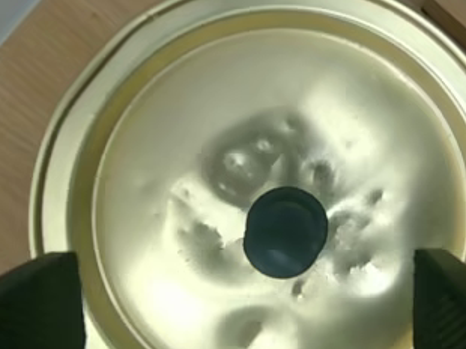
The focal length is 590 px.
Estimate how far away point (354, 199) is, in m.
0.20
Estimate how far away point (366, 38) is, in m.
0.20
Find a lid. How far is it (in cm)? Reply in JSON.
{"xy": [248, 166], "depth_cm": 20.5}
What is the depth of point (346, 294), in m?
0.20
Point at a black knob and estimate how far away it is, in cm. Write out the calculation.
Location: (286, 227)
Edge pixels: (285, 187), (285, 277)
Span in pixels = 277 - 187 = 90 px
True span ≈ 2.9 cm
Distance from the camera = focal length × true span / span in pixels = 590 × 2.9 / 90 = 19.0 cm
